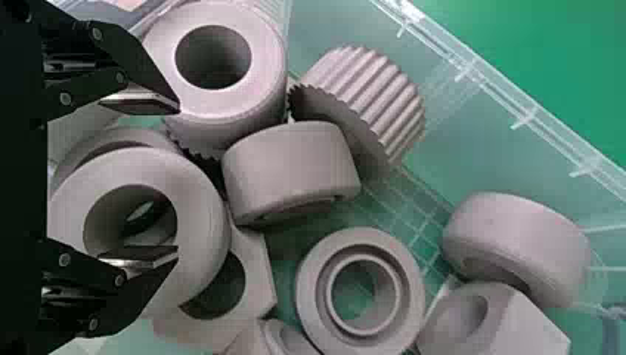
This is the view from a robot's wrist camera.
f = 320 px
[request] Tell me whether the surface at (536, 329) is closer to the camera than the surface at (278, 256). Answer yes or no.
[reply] yes
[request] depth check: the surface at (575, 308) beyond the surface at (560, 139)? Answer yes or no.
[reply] yes
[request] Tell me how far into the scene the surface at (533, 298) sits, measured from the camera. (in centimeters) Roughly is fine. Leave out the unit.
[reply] 23
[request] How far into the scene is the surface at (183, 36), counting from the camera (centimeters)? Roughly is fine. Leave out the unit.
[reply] 21
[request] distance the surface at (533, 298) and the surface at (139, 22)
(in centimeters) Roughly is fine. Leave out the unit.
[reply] 34
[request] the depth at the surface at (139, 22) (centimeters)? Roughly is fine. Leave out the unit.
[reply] 21
